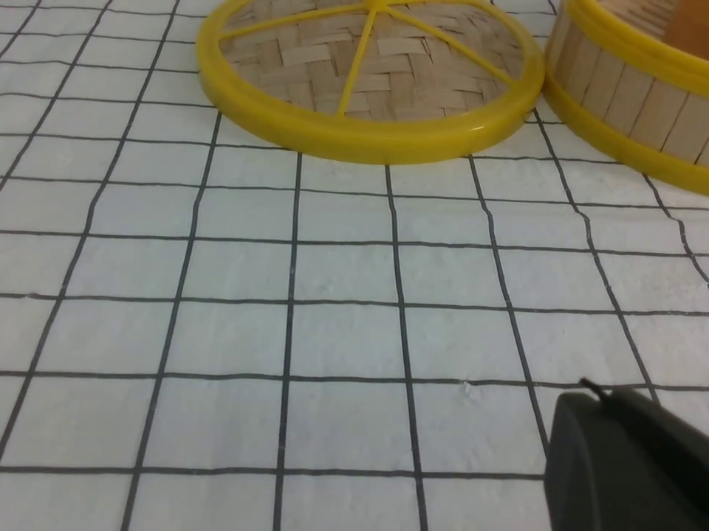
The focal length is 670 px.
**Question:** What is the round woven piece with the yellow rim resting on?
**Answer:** It is resting on a white surface with a grid of dark lines.

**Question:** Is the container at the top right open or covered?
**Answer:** Open

**Question:** Say the depth of the spot at 387,77.
**Answer:** approximately 15.1 inches

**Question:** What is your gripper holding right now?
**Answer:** I don't see it holding anything.

